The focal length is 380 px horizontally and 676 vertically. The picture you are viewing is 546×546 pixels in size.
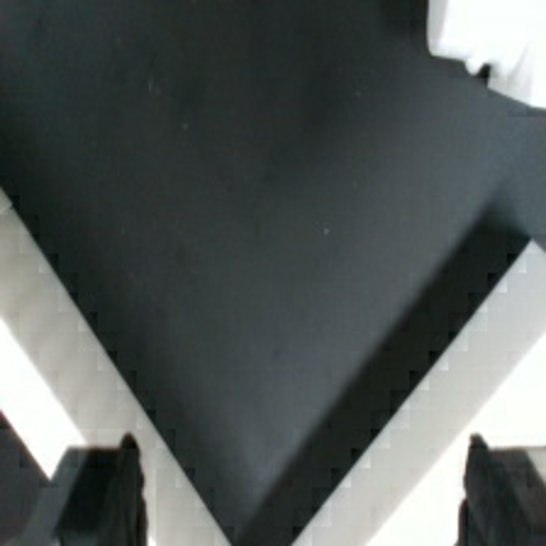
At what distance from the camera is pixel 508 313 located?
14.0cm

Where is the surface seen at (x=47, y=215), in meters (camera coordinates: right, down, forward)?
(-0.097, -0.013, 0.163)

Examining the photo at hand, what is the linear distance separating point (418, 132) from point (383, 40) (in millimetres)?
23

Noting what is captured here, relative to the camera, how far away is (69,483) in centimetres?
7.2

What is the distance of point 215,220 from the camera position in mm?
157

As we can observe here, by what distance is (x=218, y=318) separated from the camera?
16.4 cm

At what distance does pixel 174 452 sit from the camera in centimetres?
17.7

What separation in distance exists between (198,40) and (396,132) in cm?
7.6

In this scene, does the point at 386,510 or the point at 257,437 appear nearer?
the point at 386,510

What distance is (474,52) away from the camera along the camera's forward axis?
117mm

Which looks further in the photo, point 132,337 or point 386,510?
point 132,337

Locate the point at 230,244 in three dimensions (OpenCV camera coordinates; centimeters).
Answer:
(-1.9, -0.6, 15.8)

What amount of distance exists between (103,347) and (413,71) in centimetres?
14.3

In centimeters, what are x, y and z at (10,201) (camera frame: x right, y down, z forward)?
(-11.3, -1.6, 16.3)

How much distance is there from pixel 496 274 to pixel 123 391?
15.7cm

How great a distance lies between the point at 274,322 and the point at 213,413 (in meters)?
0.037

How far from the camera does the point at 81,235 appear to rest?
0.534 feet

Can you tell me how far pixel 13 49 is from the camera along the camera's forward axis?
0.152 metres

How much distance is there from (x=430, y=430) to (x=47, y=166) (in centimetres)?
16.3

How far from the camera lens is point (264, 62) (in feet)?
0.472

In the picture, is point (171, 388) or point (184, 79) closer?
point (184, 79)
